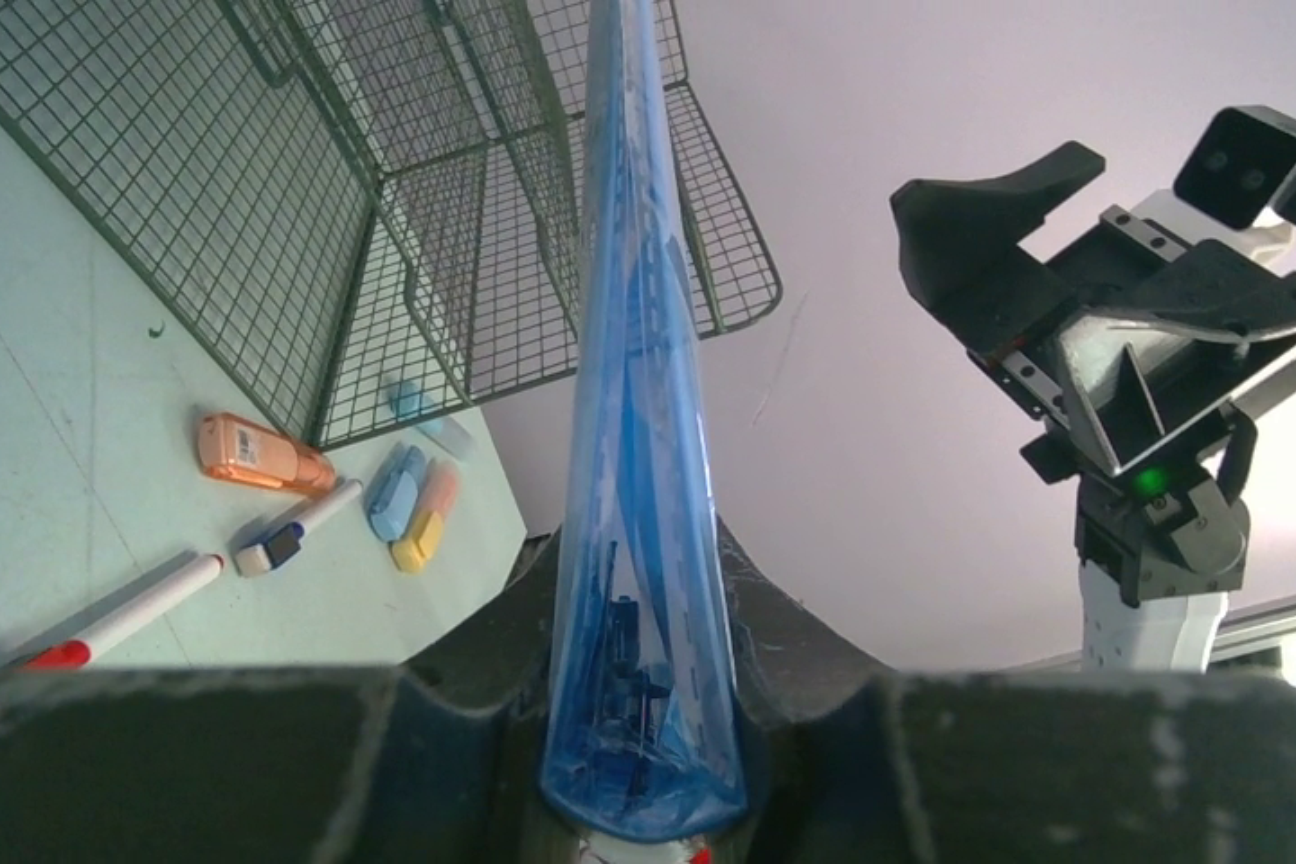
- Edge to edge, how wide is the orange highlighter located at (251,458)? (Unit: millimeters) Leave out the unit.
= 25
